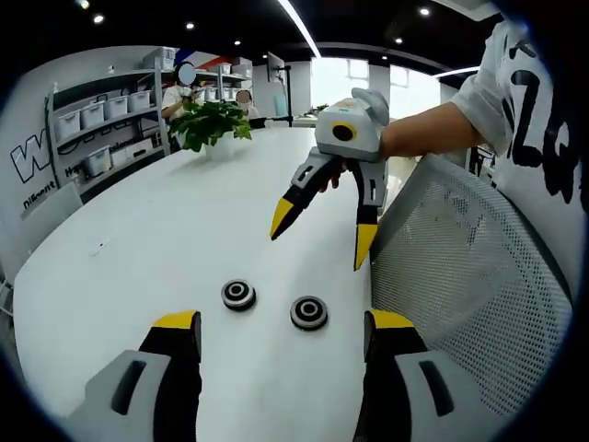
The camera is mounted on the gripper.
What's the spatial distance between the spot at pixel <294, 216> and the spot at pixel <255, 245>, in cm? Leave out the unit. 13.2
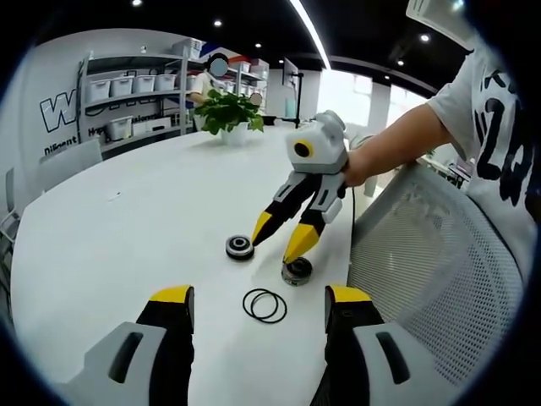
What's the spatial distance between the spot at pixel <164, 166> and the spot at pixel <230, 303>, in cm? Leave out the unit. 60.1
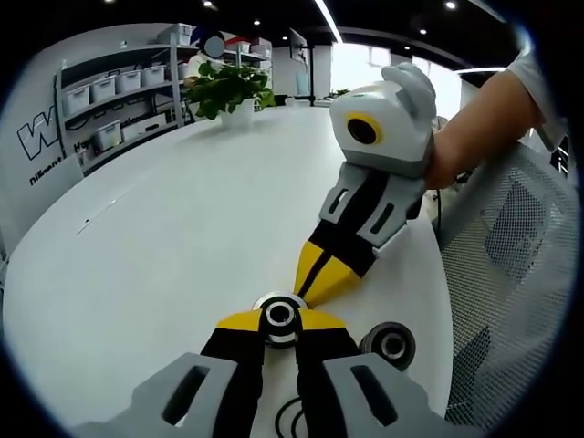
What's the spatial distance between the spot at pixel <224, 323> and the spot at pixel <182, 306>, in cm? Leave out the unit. 8.7
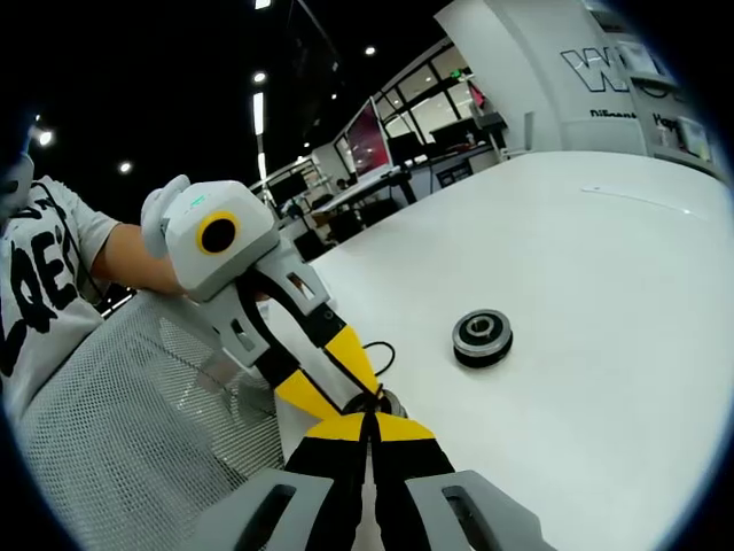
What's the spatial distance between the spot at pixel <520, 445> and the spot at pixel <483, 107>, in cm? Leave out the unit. 270.1
